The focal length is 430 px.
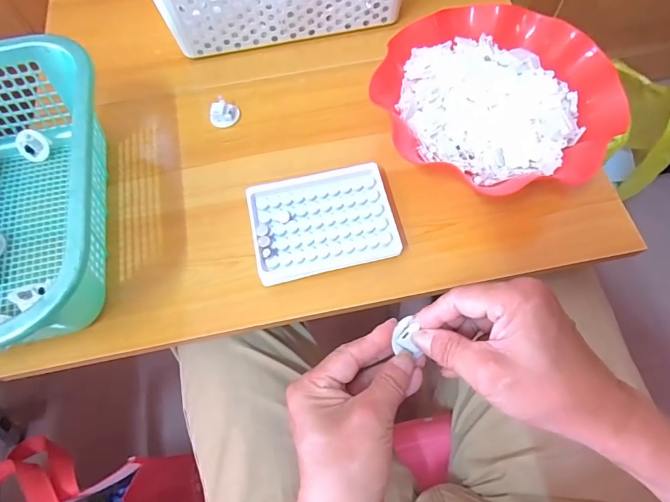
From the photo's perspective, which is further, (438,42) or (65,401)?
(65,401)

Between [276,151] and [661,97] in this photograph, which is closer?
[276,151]

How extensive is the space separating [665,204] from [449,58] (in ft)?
2.64

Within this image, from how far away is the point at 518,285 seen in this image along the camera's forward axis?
10.10 inches

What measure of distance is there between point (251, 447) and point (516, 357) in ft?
0.83

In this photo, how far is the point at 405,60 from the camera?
1.446 ft

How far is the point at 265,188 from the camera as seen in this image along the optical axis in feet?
1.36

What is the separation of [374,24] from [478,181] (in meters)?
0.26

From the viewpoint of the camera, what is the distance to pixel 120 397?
82.6 cm

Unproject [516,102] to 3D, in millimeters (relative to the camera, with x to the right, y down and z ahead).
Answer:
(180, -147, 421)

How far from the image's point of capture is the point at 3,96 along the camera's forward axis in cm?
43.4

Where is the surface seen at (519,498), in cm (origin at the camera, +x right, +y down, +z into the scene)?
(16.7, 22.5, 38.6)

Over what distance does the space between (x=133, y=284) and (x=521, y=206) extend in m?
0.38

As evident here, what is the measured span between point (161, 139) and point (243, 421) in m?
0.32

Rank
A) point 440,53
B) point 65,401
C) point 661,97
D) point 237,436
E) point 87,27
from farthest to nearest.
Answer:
point 65,401 → point 661,97 → point 87,27 → point 440,53 → point 237,436

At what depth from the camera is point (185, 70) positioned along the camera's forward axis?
20.37 inches

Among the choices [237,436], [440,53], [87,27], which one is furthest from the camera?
[87,27]

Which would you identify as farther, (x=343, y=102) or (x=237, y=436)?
(x=343, y=102)

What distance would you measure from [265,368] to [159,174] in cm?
23.4

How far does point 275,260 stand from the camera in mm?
383

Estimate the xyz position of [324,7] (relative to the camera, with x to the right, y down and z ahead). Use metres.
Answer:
(-0.012, -0.281, 0.490)

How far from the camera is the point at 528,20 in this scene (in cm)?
44.8

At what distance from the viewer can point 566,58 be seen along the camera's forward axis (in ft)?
1.45
